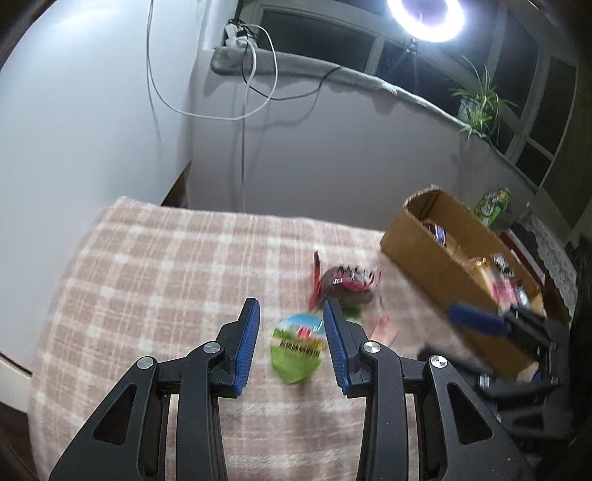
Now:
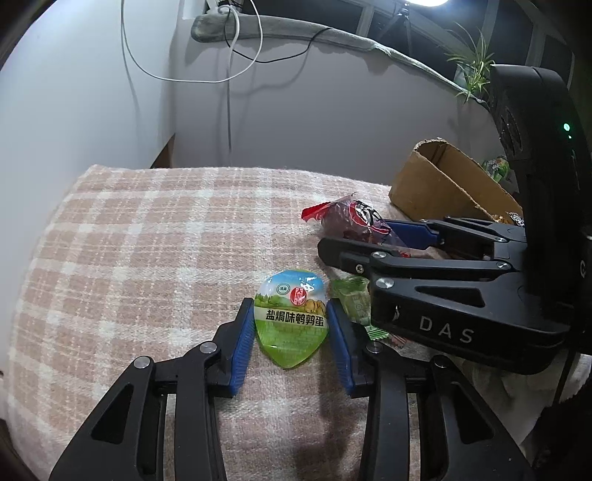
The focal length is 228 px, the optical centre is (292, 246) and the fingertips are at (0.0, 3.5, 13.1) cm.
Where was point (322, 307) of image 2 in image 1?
[321, 342]
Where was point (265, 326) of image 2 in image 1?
[277, 351]
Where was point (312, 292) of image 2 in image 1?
[314, 331]
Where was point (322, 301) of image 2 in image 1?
[322, 338]
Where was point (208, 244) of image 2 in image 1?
[228, 283]
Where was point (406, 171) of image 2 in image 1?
[395, 225]
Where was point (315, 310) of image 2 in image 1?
[315, 345]
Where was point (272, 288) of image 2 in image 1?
[283, 326]
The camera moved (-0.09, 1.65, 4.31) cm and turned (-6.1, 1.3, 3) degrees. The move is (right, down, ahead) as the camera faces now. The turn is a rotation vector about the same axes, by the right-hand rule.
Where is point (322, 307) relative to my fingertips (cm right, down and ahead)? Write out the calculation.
In image 1: (321, 342)
Lens distortion: small
With the camera's turn undone = (321, 342) rotated by (6.1, -1.3, -3) degrees = (319, 313)
Parallax in y = 313 − 307 = 6 px, too small to triangulate
Estimated depth ≈ 11.4 cm
Right of the camera ≈ 1.6 cm
Down from the camera ≈ 3.2 cm
From the fingertips = (right, down, depth) − fingertips = (1.6, 3.2, 11.4) − (0.0, 3.5, 13.1) = (1.6, -0.3, -1.7) cm
Would closing now pinch that exact spot? yes
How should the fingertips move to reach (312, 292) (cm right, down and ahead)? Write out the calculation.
In image 1: (314, 331)
Lens distortion: small
With the camera's turn undone = (314, 331) rotated by (6.1, -1.3, -3) degrees = (312, 303)
Parallax in y = 303 − 292 = 11 px
Pixels from centre = 303 − 246 = 57 px
Depth = (focal length × move down − pixels from centre × move ahead) ÷ parallax = (228 × 1.65 − 57 × 4.31) ÷ 11 = (376.2 − 245.67) ÷ 11 = 130.53 ÷ 11 = 11.9 cm
Right of the camera = (x − centre x) × depth ÷ focal length = (312 − 292) × 11.9 ÷ 228 = 1.0 cm
Down from the camera = (y − centre y) × depth ÷ focal length = (292 − 246) × 11.9 ÷ 228 = 2.4 cm
From the fingertips = (right, down, depth) − fingertips = (1.0, 2.4, 11.9) − (0.0, 3.5, 13.1) = (1.0, -1.1, -1.2) cm
Would closing now pinch that exact spot? maybe
